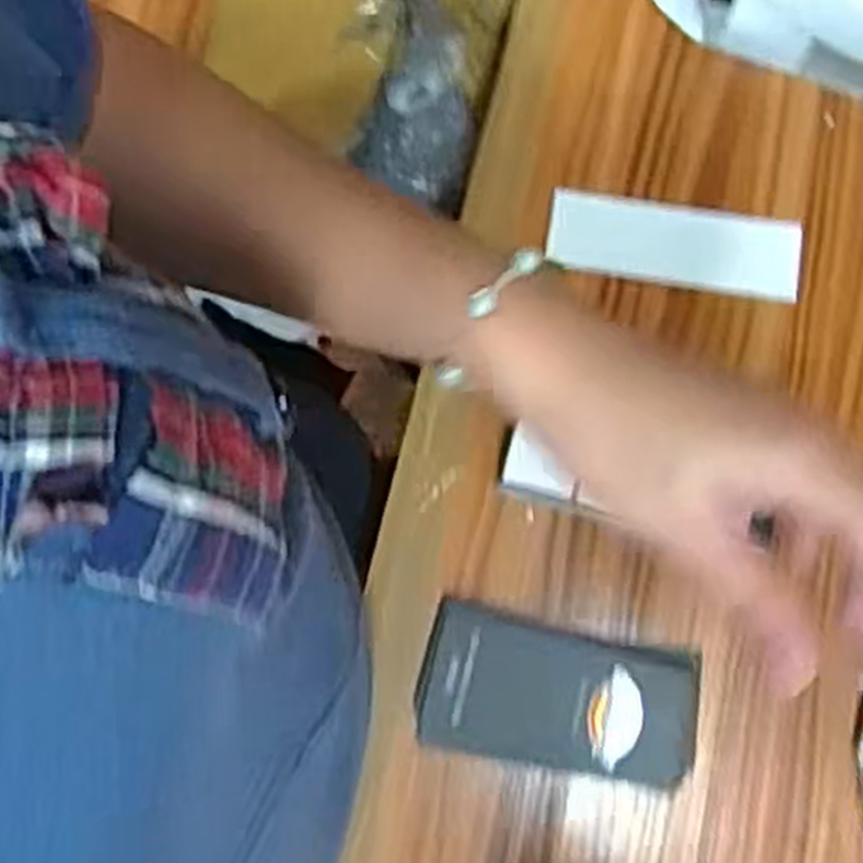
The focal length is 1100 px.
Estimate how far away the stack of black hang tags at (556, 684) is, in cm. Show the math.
Edge pixels: (420, 667), (697, 729)
True size: about 12.0 cm
Apparent size = sqrt((697 - 420)^2 + (729 - 667)^2) = 284 px
Distance = focal length * true size / apparent size = 1100 * 12.0 / 284 = 46.5 cm
